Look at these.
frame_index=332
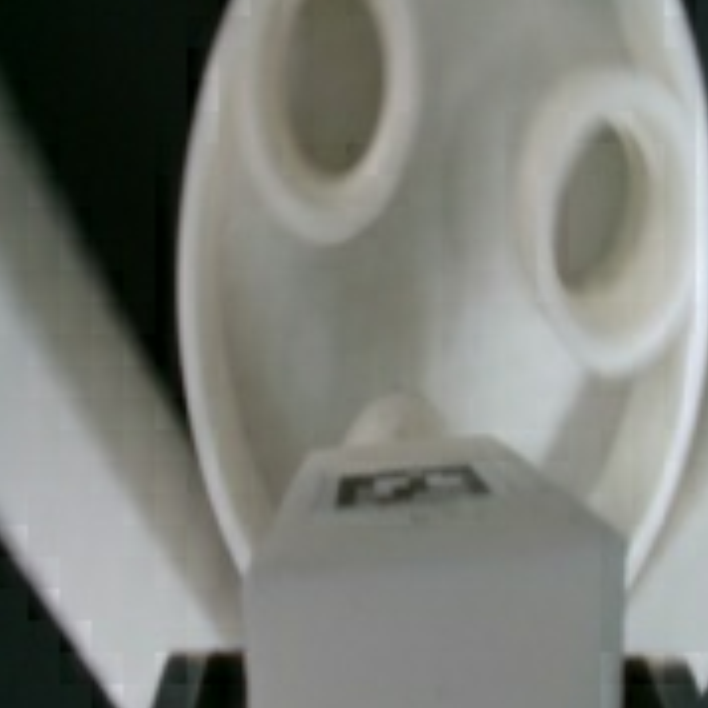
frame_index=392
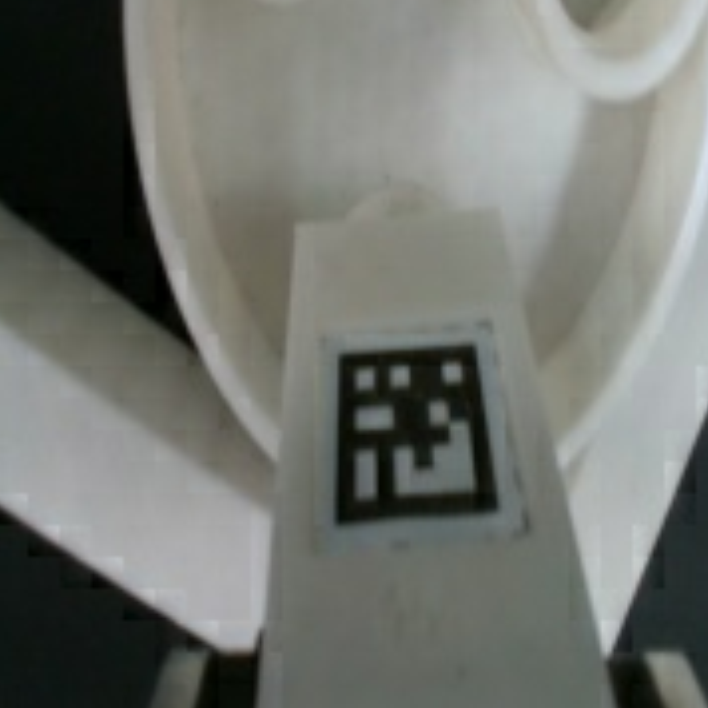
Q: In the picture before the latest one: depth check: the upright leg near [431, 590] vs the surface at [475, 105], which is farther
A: the surface at [475, 105]
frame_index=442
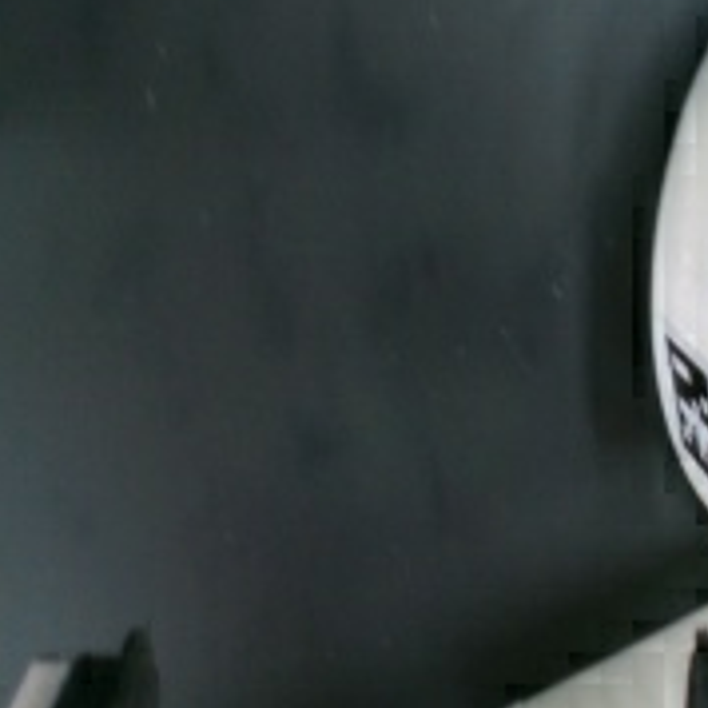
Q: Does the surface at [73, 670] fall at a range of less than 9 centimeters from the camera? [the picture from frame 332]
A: no
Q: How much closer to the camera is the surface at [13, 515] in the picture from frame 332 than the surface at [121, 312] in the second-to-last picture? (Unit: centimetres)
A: 2.1 centimeters
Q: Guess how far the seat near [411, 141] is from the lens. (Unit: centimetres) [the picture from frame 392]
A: roughly 13.8 centimeters
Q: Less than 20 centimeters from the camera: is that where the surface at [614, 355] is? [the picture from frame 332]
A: yes
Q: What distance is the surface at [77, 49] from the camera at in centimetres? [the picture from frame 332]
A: roughly 14.0 centimeters
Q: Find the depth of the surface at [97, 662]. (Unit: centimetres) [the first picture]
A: roughly 12.8 centimeters
